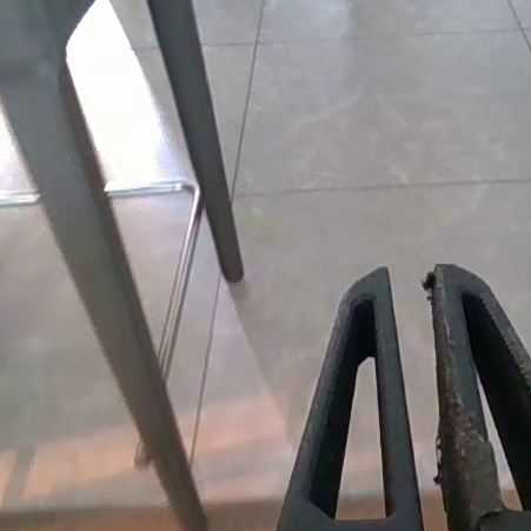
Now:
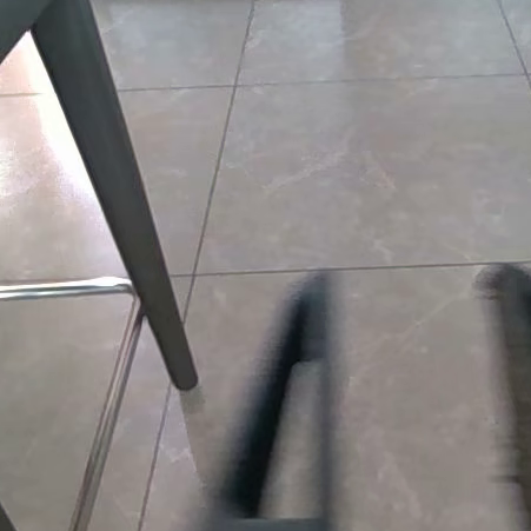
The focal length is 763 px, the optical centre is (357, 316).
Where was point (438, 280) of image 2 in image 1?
[449, 196]
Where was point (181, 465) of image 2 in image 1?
[235, 338]
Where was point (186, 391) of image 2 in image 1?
[234, 282]
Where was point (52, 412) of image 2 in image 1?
hidden
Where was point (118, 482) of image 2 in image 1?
[181, 352]
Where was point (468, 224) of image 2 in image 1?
[473, 151]
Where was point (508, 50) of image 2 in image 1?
[504, 10]
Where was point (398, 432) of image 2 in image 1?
[420, 310]
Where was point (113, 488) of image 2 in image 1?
[177, 356]
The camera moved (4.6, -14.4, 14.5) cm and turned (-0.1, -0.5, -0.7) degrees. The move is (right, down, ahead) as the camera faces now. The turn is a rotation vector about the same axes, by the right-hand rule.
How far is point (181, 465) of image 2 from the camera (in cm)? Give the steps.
Match in image 1: (235, 338)
Lens distortion: small
Corrected for the turn = (235, 338) rotated by (0.1, 0.5, 0.7) degrees = (242, 335)
Shift in y = 335 - 465 = -130 px
Pixels from centre = 335 - 316 = 19 px
Depth = (focal length * move down - pixels from centre * move ahead) / shift = (763 * (-14.4) - 19 * 14.5) / (-130) = (-10987.2 - 275.5) / (-130) = -11262.7 / (-130) = 86.6 cm
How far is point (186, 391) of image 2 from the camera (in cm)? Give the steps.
Match in image 1: (234, 282)
Lens distortion: small
Corrected for the turn = (234, 282) rotated by (0.1, 0.5, 0.7) degrees = (241, 279)
Shift in y = 279 - 391 = -112 px
Pixels from centre = 279 - 316 = -37 px
Depth = (focal length * move down - pixels from centre * move ahead) / shift = (763 * (-14.4) - (-37) * 14.5) / (-112) = (-10987.2 - (-536.5)) / (-112) = -10450.7 / (-112) = 93.3 cm
